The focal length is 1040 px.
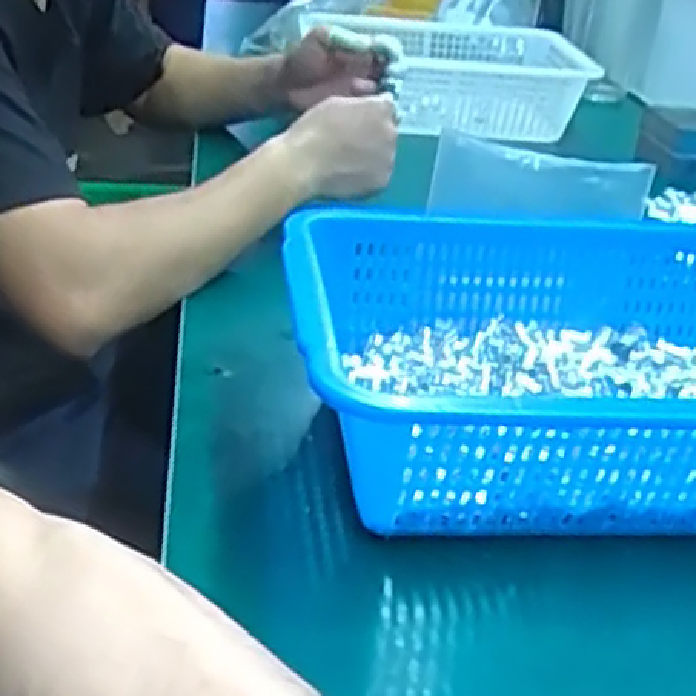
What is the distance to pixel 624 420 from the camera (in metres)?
0.419

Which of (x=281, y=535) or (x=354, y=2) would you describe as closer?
(x=281, y=535)

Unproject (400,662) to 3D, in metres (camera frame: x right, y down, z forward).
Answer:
(0.023, 0.139, 0.454)

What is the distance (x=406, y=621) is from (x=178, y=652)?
0.521 ft

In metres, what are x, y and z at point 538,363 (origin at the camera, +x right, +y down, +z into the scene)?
(0.101, 0.008, 0.552)

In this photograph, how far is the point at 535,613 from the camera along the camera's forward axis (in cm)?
46.5

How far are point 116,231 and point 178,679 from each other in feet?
1.316

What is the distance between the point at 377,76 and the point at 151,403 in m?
0.344

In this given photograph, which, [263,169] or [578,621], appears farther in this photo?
[263,169]

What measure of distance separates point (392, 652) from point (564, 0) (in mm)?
1264

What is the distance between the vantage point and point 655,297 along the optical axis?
25.34 inches

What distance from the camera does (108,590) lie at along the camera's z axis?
0.348 meters

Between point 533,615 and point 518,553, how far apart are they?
35 mm

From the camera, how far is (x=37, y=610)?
1.127 ft

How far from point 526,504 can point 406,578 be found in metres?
0.065

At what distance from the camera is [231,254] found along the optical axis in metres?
0.724

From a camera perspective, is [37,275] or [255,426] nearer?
[255,426]

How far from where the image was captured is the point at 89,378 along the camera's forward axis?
883 mm

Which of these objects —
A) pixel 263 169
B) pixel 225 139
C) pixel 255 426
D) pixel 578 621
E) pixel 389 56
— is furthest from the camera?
pixel 225 139

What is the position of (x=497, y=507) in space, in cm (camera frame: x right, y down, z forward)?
(6.9, 7.4, 47.9)

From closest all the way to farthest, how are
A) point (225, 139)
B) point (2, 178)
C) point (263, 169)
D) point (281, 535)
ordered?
point (281, 535) < point (2, 178) < point (263, 169) < point (225, 139)

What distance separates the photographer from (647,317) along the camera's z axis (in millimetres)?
649

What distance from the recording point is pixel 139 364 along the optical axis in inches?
33.82
